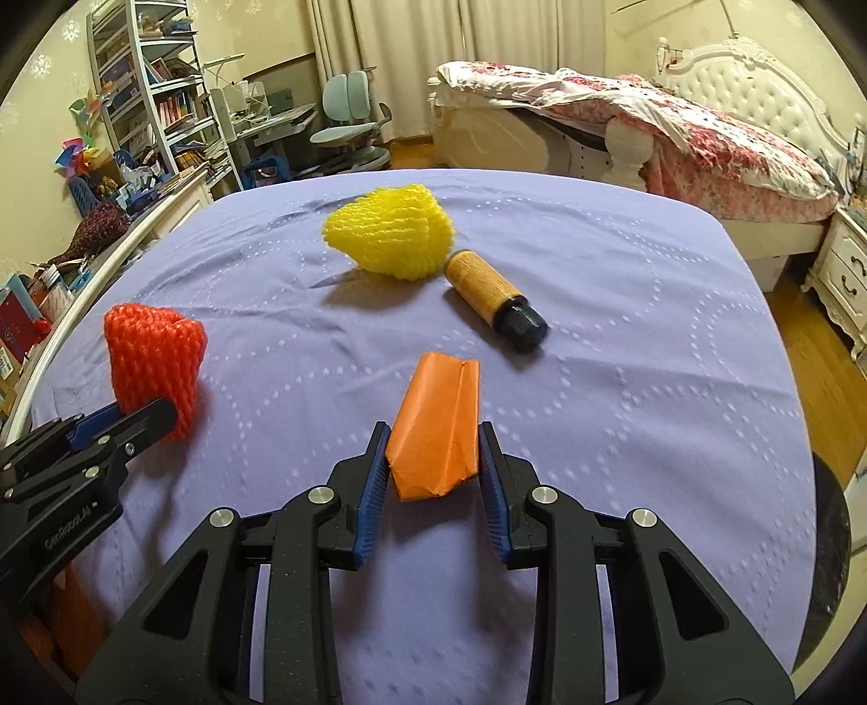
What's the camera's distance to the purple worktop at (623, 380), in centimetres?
around 14.1 cm

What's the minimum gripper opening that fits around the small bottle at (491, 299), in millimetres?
around 23 mm

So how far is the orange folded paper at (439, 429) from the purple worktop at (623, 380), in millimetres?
around 95 mm

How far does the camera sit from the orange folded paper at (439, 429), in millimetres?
around 108 mm

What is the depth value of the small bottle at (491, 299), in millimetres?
around 163 mm

